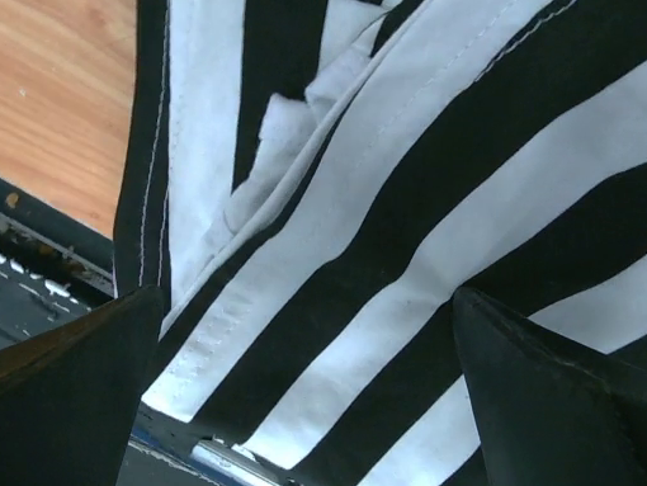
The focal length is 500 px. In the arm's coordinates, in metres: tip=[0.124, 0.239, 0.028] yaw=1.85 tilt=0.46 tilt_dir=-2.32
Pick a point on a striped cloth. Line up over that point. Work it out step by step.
Striped cloth: pixel (433, 188)
Going straight down, the gripper lands at: (306, 300)
Offset right in the picture: about 0.034 m
Offset up in the picture: about 0.041 m
Picture right, in the arm's axes = (cos(yaw), sin(yaw)) = (cos(1.85), sin(1.85)) = (-0.276, 0.961)
Picture up, in the arm's axes = (-sin(yaw), cos(yaw)) = (-0.961, -0.276)
Move = offset right * picture right + offset up * picture up = 0.034 * (-0.276, 0.961) + 0.041 * (-0.961, -0.276) = (-0.049, 0.021) m
Goal = tip + move = (0.124, 0.239) + (-0.049, 0.021) = (0.075, 0.260) m
Length of the move = sqrt((-0.049)^2 + 0.021^2) = 0.053 m
Lined up already (within 0.02 m)? 0.053 >= 0.02, so no
